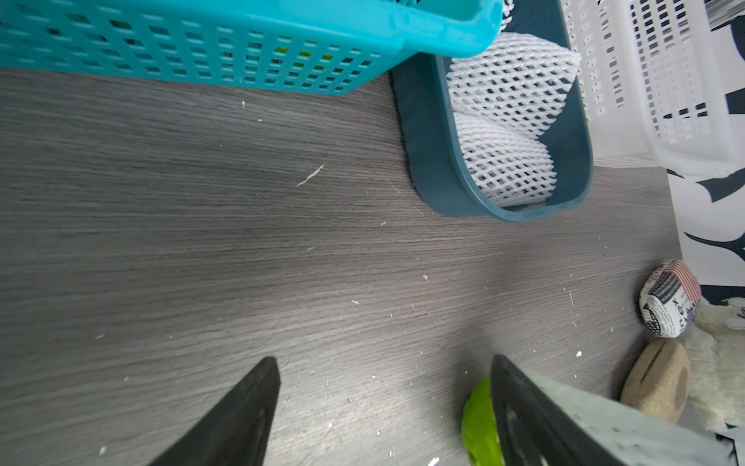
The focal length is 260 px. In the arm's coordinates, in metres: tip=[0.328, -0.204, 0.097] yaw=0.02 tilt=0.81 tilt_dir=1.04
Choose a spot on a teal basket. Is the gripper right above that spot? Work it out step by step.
Teal basket: at (345, 37)
Spot straight below the gripper: (319, 333)
Error right in the image: about -0.025 m (as if seen from straight overhead; perspective puts the point's pixel right of the landing spot)
Error up in the image: about 0.100 m
Image right, in the arm's axes = (cos(yaw), sin(yaw)) = (cos(0.02), sin(0.02)) = (1.000, 0.020)
Image up, in the arm's axes = (-sin(yaw), cos(yaw)) = (-0.020, 1.000)
Move = error right * image right + error up * image up = -0.025 * (1.000, 0.020) + 0.100 * (-0.020, 1.000) = (-0.027, 0.100) m
New position = tip + move = (0.328, -0.204) + (-0.027, 0.100) = (0.301, -0.104) m
Length of the move = sqrt((-0.027)^2 + 0.100^2) = 0.104 m
Lined up (within 0.02 m)? 0.104 >= 0.02, so no
